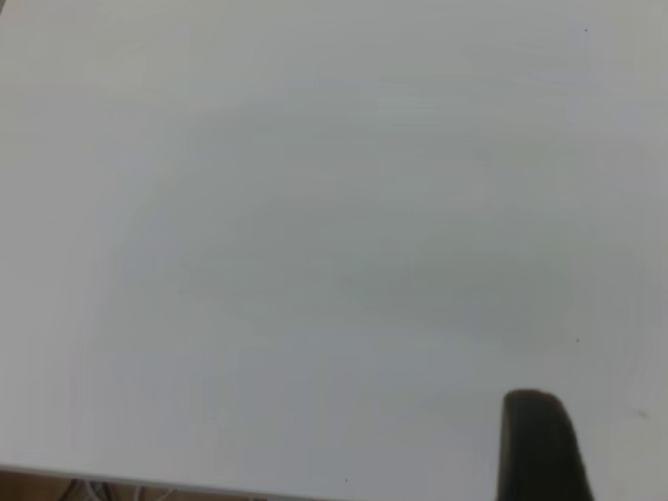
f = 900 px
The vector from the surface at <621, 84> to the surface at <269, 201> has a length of 0.232 m.
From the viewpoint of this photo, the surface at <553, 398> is 0.464 m away.
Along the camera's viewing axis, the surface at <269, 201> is 0.549 m out.
